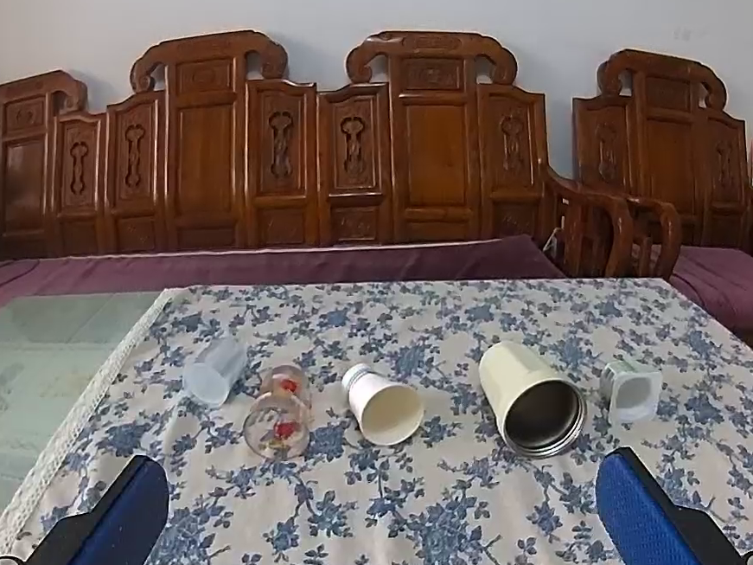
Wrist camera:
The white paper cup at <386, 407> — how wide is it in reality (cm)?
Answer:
8.4
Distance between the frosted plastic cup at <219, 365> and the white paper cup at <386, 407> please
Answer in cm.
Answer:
21.6
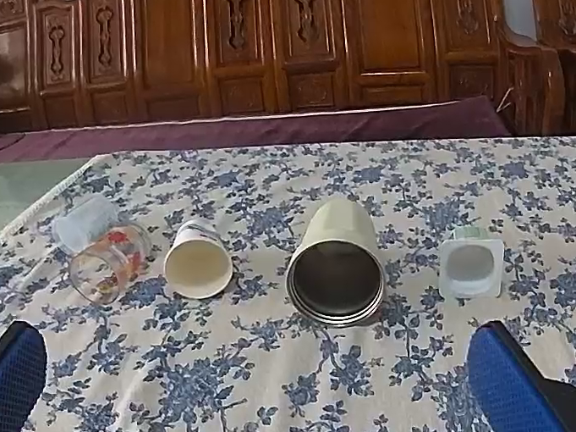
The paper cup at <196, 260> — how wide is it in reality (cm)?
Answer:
7.2
